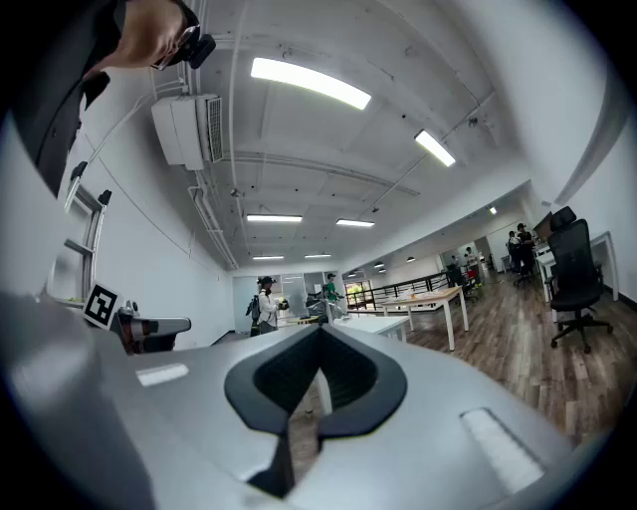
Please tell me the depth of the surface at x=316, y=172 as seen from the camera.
3062 millimetres
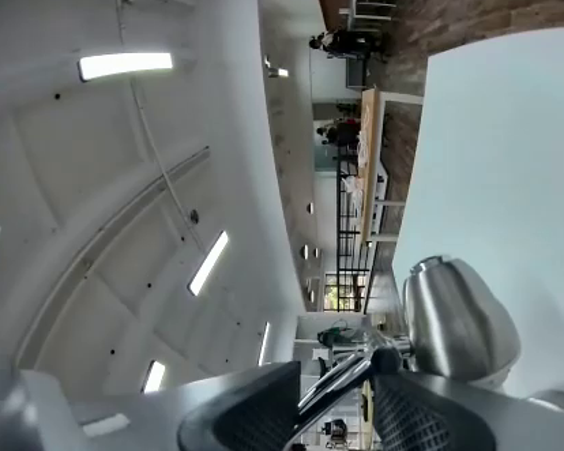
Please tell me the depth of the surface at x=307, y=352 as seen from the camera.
4604 millimetres
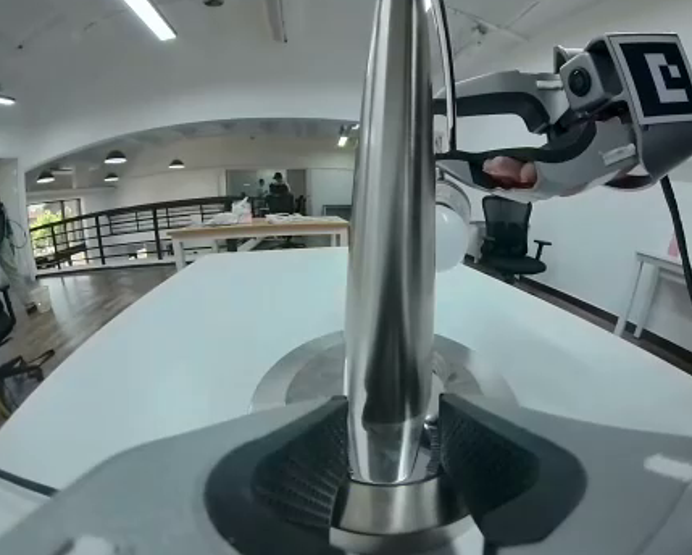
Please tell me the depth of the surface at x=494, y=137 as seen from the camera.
2655 millimetres
